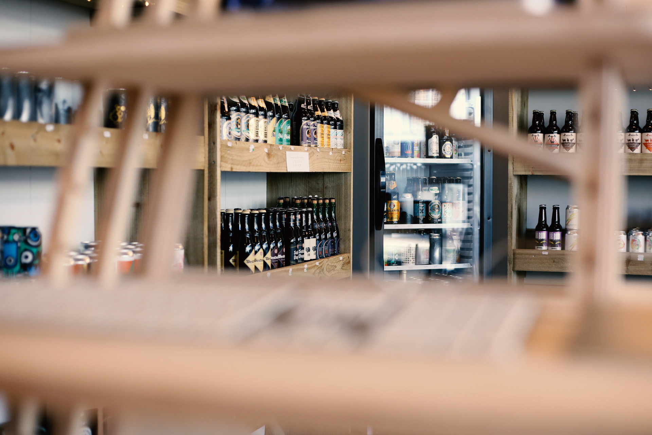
Q1. Edge to edge, how wide is the beer bottle at <246, 246>?
a) 0.14 m
b) 0.05 m
c) 0.03 m
d) 0.09 m
A1. b) 0.05 m

Q2. The bottle with yellow label at <392, 199> or the bottle with white label at <633, 134>: which one's larger?
a) the bottle with yellow label
b) the bottle with white label
A2. a) the bottle with yellow label

Q3. Report the depth value at the bottle with yellow label at <392, 199>.
a) 24.55 m
b) 13.96 m
c) 7.94 m
d) 4.52 m
A3. d) 4.52 m

Q4. What's the actual width across the bottle with yellow label at <392, 199>?
a) 0.12 m
b) 0.08 m
c) 0.06 m
A4. c) 0.06 m

